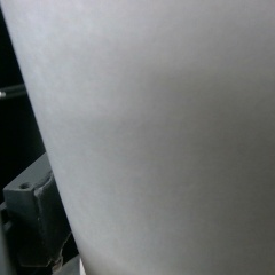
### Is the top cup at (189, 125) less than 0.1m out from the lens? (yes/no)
Yes.

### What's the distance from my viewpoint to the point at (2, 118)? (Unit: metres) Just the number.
0.977

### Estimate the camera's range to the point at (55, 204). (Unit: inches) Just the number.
2.9

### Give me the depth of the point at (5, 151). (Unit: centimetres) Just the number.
99.5

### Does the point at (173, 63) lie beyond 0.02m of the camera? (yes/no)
Yes.

